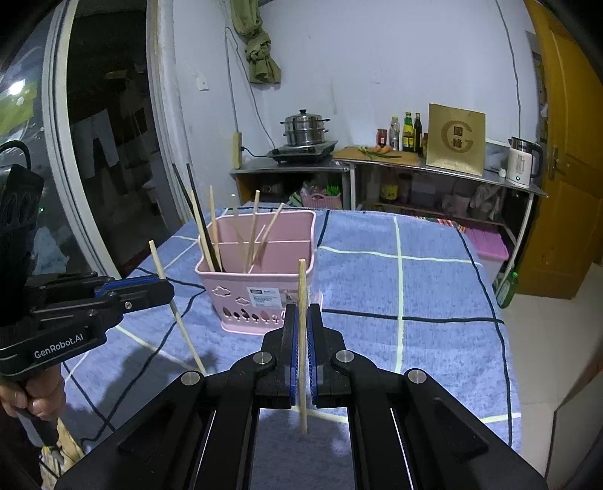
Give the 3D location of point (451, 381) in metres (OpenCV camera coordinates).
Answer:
(0.179, 0.151, 0.199)

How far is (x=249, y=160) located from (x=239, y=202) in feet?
0.983

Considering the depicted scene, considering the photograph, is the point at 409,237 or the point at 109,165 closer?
the point at 409,237

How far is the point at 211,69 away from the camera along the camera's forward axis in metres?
0.970

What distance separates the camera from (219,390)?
0.064 metres

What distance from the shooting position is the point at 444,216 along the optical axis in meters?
1.225

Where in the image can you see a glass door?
(94, 151)

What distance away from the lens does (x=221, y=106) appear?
1132mm

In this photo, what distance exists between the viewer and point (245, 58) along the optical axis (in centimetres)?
115.4

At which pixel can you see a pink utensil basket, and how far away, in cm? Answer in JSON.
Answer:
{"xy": [260, 287], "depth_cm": 25.7}

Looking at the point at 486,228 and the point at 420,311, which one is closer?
the point at 420,311

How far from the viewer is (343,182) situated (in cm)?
113.3

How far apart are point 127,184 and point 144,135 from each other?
0.827m

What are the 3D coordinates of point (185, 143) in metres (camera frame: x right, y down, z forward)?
(-0.611, -0.588, 1.030)

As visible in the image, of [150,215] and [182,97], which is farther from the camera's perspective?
[150,215]

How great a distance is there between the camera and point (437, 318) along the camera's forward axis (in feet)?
0.929

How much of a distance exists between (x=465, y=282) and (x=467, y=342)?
5.21 inches

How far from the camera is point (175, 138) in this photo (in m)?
1.002

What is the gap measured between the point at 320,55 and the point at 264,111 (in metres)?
0.603
